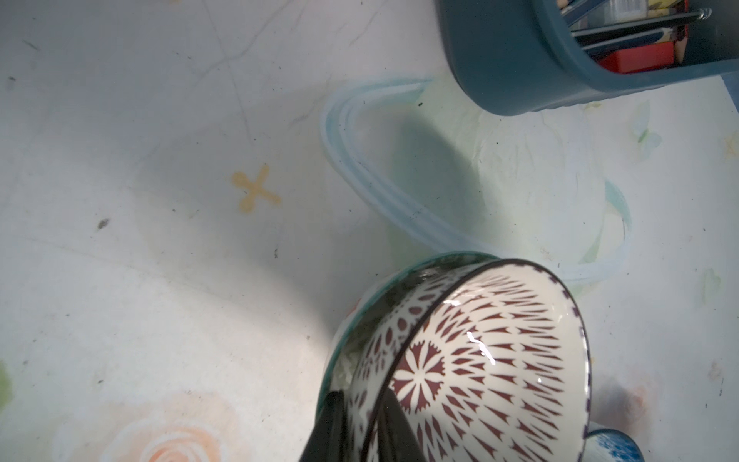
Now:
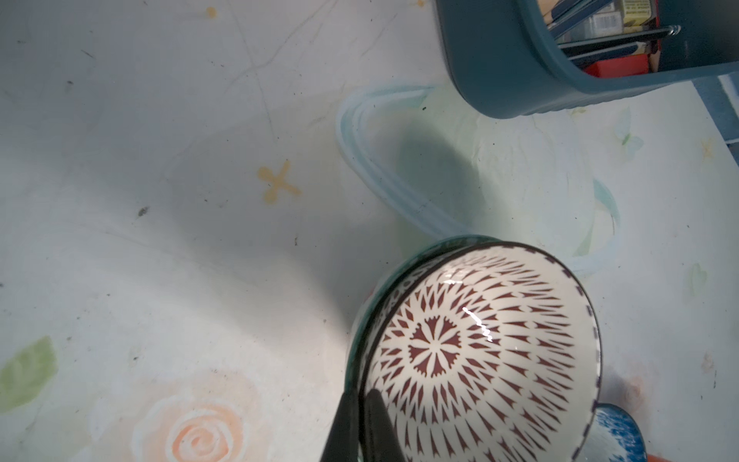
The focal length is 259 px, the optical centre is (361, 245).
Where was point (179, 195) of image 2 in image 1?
[144, 204]
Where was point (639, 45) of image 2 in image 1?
[664, 32]
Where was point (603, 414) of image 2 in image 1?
[603, 436]
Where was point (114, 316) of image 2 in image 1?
[74, 338]
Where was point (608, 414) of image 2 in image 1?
[609, 437]
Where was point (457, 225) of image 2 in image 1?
[454, 233]
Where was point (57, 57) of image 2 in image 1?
out of view
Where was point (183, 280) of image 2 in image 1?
[150, 297]
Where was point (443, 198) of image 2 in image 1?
[440, 204]
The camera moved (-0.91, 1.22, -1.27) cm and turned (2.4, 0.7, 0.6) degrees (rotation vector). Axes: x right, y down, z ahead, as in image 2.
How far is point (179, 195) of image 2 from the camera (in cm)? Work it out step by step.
Same point in image 1: (144, 204)
Lens distortion: small
Corrected for the turn = (144, 204) rotated by (-2.4, -0.7, -0.6) degrees = (139, 217)
Shift in x = 139 - 179 = -40 px
Pixels from centre = 139 - 361 = -222 px
Depth = (focal length * move right - pixels from centre * move ahead) / shift = (259 * (-0.91) - (-222) * (-1.27)) / (-40) = (-235.69 - 281.94) / (-40) = -517.63 / (-40) = 12.9 cm
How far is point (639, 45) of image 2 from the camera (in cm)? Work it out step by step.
Same point in image 1: (664, 32)
Lens distortion: small, but non-square pixels can throw off triangulation
Depth by eye: about 19.9 cm
